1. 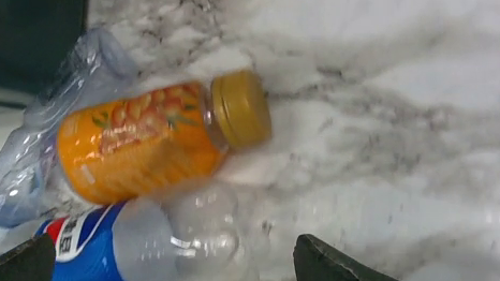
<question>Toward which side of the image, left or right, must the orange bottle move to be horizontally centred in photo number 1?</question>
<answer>right</answer>
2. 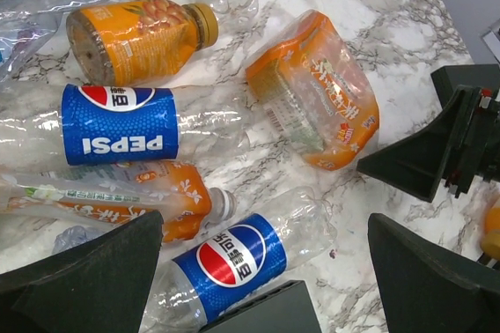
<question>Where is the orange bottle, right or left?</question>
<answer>left</answer>
